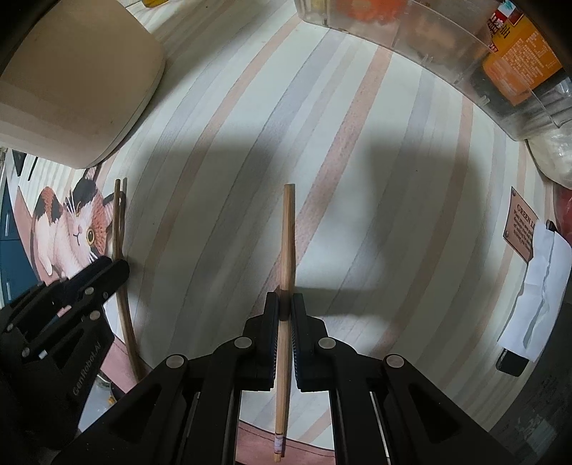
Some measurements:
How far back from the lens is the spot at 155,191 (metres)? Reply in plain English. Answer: Seen from the camera, the spot at 155,191 lies at a depth of 0.137 metres.
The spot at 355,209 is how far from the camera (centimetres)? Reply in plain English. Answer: The spot at 355,209 has a depth from the camera of 12.0 centimetres.
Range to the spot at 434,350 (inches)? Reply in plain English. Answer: Relative to the camera, the spot at 434,350 sits at a depth of 4.6 inches.
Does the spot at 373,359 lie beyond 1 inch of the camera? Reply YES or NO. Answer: YES
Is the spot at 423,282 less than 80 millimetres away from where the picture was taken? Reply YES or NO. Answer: NO
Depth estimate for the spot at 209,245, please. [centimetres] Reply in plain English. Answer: The distance from the camera to the spot at 209,245 is 13.2 centimetres.
